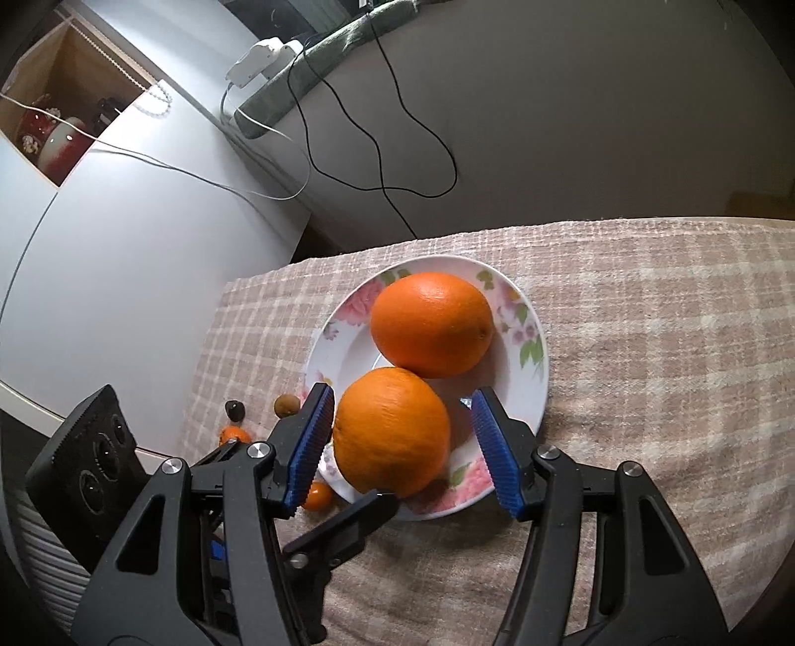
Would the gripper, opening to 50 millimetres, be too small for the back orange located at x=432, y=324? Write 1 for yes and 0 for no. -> 1
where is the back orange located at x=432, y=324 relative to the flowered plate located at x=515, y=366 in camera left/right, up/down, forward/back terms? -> 49 millimetres left, 25 millimetres up, 10 millimetres back.
